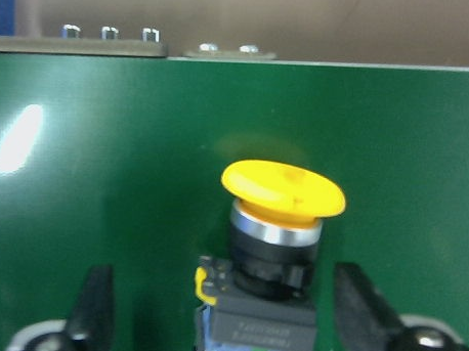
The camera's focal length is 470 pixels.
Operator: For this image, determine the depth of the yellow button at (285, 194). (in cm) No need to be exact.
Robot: Roughly 15 cm.
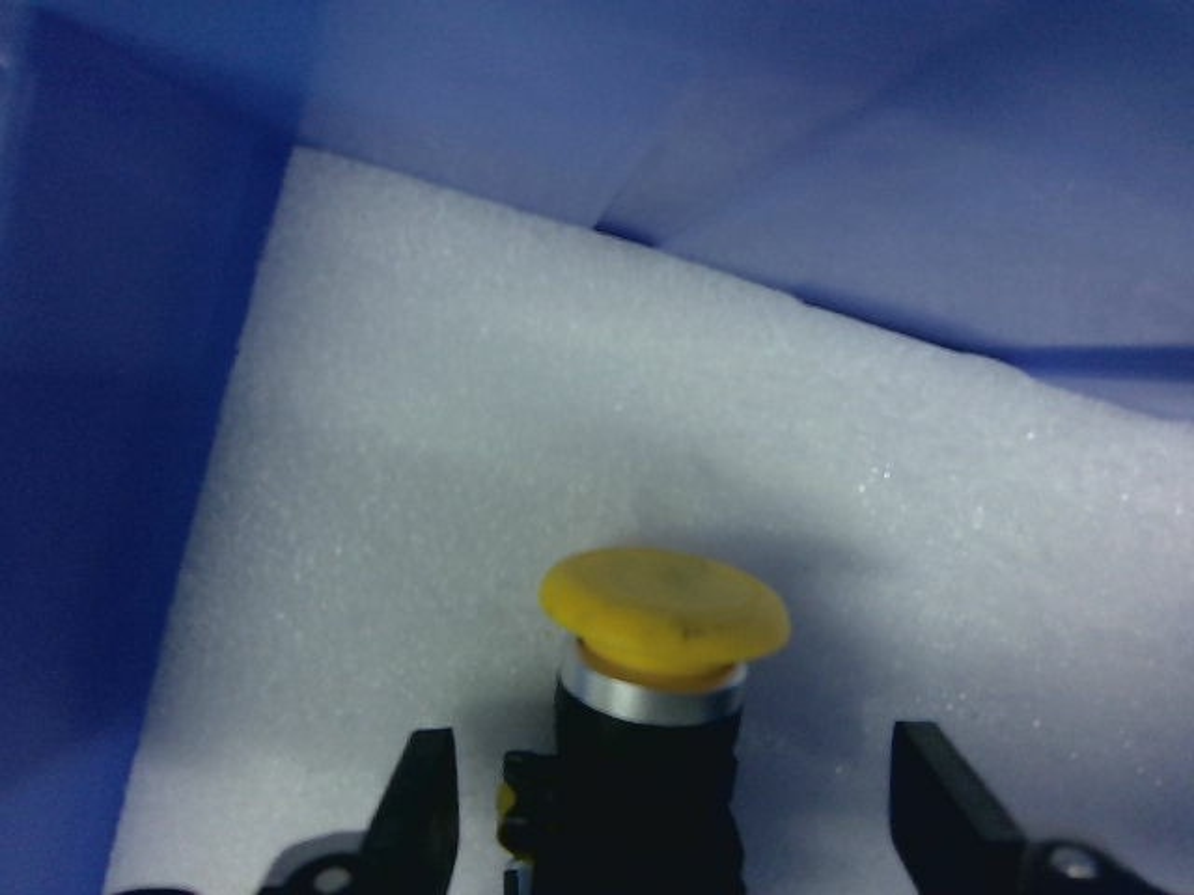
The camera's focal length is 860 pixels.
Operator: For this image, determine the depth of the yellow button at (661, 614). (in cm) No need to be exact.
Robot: Roughly 12 cm.
